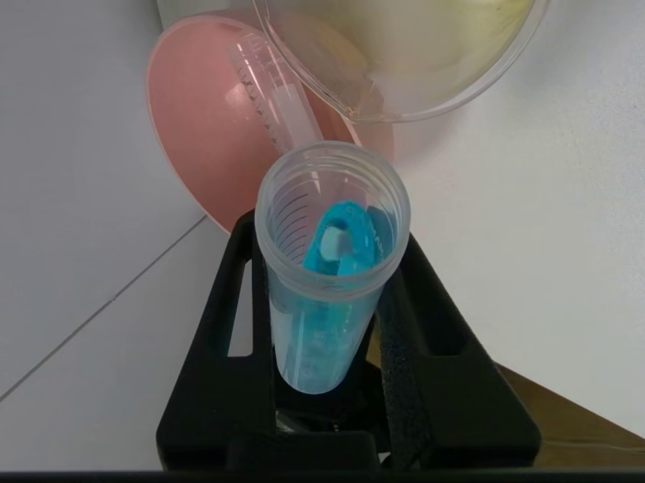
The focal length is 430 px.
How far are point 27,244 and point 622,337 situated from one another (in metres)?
0.383

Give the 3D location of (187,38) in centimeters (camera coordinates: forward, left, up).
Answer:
(20.8, 6.7, 10.1)

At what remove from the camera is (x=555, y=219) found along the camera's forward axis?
24.5 centimetres

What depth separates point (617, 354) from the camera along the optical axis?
0.281m

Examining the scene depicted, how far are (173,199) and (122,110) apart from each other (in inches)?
4.20

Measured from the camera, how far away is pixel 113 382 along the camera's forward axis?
415mm

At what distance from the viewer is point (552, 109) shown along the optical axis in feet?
0.686

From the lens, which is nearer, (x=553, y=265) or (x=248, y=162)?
(x=553, y=265)

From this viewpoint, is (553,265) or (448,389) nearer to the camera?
(448,389)

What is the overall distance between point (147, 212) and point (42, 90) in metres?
0.142

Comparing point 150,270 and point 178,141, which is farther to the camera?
point 150,270

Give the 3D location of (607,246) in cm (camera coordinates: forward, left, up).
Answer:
(23.9, -14.8, -0.3)

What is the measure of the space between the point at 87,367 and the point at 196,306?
146mm

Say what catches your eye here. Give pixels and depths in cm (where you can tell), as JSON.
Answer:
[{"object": "clear tube", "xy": [274, 101]}, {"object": "pink bowl", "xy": [193, 134], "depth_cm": 27.4}]

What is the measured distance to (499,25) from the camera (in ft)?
0.650

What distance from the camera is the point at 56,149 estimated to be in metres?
0.271

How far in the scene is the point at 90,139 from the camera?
0.291 metres

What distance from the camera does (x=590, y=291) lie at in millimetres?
263
